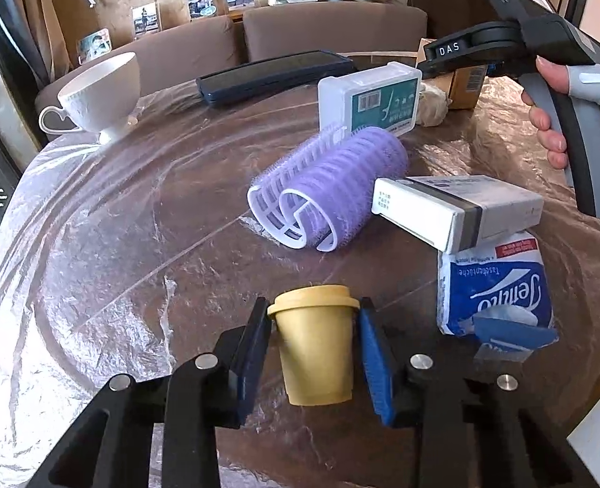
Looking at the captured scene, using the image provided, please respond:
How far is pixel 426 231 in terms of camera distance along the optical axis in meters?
0.102

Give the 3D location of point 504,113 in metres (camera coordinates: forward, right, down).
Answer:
(0.232, 0.217, -0.139)

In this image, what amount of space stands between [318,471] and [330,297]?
7.0 centimetres

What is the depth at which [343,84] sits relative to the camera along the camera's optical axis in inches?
5.90

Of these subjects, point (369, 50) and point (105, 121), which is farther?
point (369, 50)

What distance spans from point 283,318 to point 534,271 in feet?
0.370

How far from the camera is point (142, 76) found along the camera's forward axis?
89.9 centimetres

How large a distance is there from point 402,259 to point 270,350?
0.077m

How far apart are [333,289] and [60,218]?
21.0 centimetres

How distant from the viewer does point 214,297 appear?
0.434ft

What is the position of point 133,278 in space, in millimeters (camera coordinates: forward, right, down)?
(139, -90, 19)

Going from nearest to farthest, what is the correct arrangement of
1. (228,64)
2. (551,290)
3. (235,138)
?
(551,290) → (235,138) → (228,64)

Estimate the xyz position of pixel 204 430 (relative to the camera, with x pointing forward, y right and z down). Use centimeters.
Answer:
(5.4, -2.2, 4.3)

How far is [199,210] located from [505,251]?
16.4 cm

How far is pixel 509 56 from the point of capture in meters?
0.119

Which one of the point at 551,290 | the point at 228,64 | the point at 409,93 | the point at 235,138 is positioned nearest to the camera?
the point at 551,290

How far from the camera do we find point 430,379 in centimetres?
6.6

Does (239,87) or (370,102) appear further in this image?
(239,87)

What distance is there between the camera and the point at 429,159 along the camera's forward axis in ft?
0.603

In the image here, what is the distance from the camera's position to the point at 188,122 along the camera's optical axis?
8.83 inches

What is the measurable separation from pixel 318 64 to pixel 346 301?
0.818 ft

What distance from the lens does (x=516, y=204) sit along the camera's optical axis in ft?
0.339

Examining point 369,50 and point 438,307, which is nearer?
point 438,307
